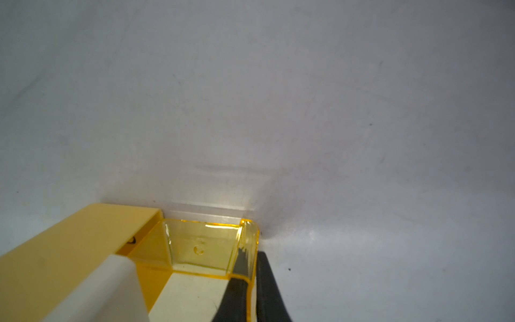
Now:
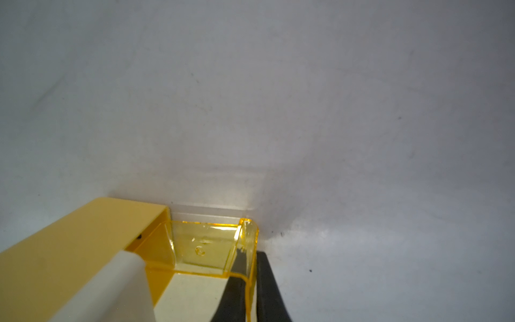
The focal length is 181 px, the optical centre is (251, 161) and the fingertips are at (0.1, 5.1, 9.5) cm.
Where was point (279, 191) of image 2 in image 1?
[272, 193]
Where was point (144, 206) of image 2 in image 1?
[137, 210]
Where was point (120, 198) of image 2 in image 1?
[113, 203]
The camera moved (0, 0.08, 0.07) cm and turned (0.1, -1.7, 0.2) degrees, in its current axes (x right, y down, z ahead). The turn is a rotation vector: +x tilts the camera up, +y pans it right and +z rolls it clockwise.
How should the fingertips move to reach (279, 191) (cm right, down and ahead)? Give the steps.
Same point in image 1: (272, 193)
Lens distortion: small
Without the rotation = (272, 193) rotated by (-0.1, 1.7, -0.2) degrees = (278, 193)
Parallax in y = 193 - 191 = 2 px, too small to triangulate
Depth by eye ~ 9.4 cm
Right of the camera = (x - centre x) * depth / focal length = (279 - 251) * 9.4 / 181 = 1.5 cm
Down from the camera = (y - centre y) * depth / focal length = (191 - 161) * 9.4 / 181 = 1.6 cm
Offset = (right, down, depth) - fingertips = (1.5, 1.6, 9.4) - (0.1, 5.1, 9.5) = (1.4, -3.5, -0.1) cm
Is that point where the fingertips would close? no
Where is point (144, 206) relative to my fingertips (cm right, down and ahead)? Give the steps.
Same point in image 1: (137, 210)
Lens distortion: small
Without the rotation = (137, 210) rotated by (-0.1, 1.7, -0.2) degrees = (144, 210)
Parallax in y = 210 - 206 = 4 px, too small to triangulate
Depth by eye ~ 10.6 cm
Right of the camera ~ -6.2 cm
Down from the camera ~ 2.5 cm
Offset = (right, down, depth) - fingertips = (-6.2, 2.5, 10.6) - (0.1, 5.1, 9.5) = (-6.3, -2.6, 1.1) cm
Is that point where the fingertips would close? no
